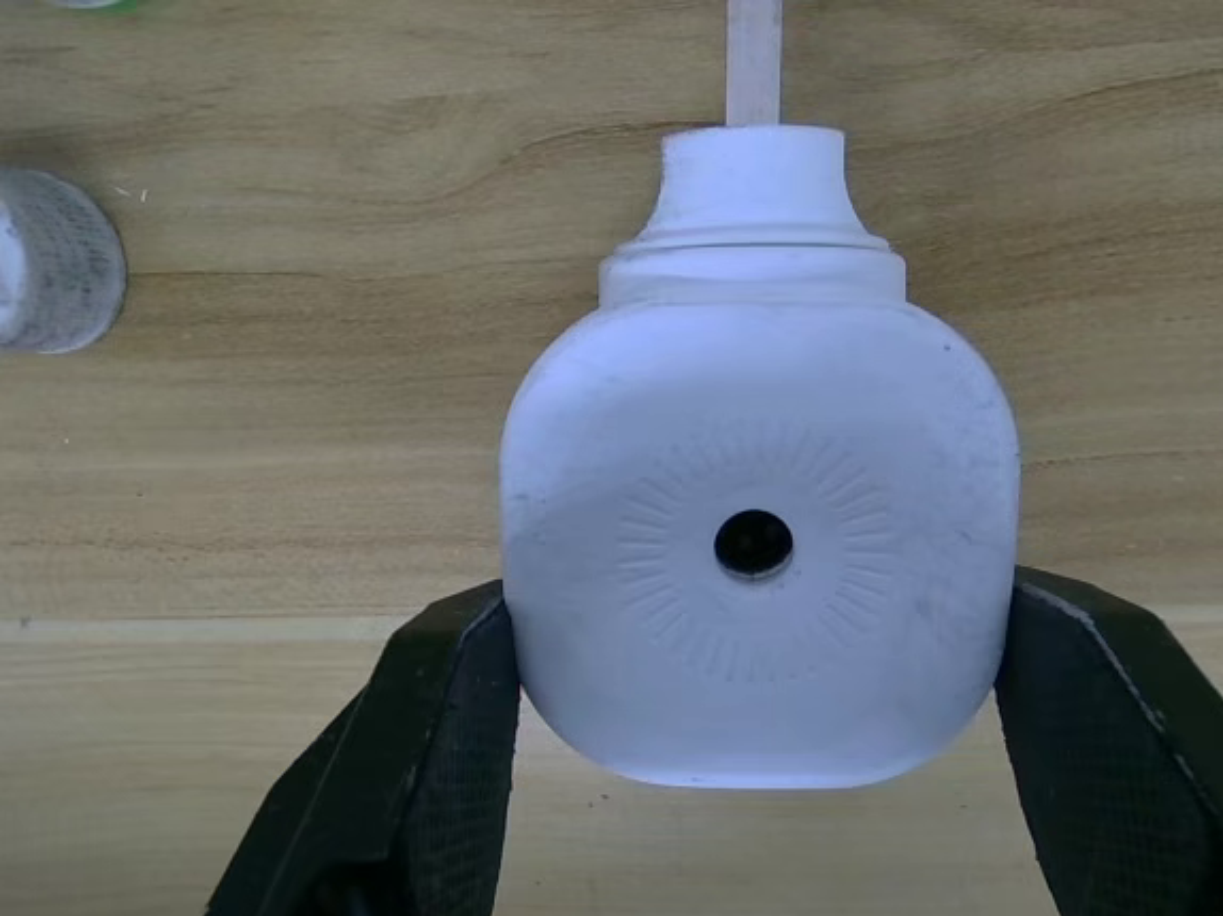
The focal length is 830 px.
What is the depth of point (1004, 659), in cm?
9.5
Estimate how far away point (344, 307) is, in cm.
12.3
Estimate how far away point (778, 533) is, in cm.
9.0
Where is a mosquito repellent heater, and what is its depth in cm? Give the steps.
Location: (761, 559)
Opposite edges: (518, 394), (1002, 394)
Span in the image = 1002 - 518 = 484 px
Actual span ≈ 5.0 cm
Distance from the camera = focal length · actual span / span in the image = 830 · 5.0 / 484 = 8.6 cm
